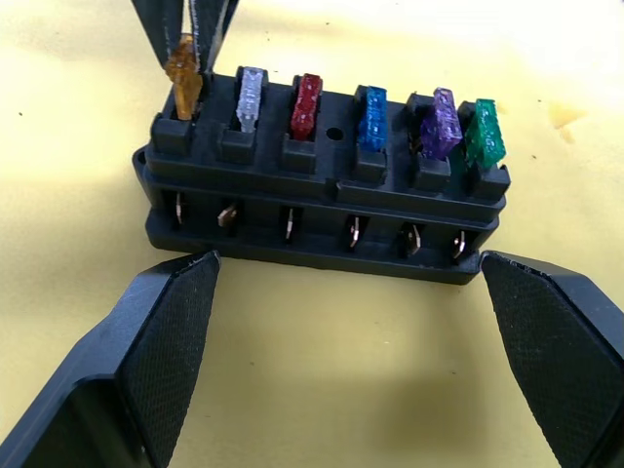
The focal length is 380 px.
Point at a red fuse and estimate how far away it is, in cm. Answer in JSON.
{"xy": [310, 85], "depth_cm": 9.3}
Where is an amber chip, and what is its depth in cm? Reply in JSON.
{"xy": [180, 68], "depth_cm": 8.7}
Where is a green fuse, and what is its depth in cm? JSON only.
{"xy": [484, 138], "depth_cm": 9.5}
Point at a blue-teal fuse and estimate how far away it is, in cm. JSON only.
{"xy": [373, 126], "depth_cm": 9.3}
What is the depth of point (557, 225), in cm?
13.6
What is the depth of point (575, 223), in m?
0.138
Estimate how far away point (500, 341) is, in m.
0.109
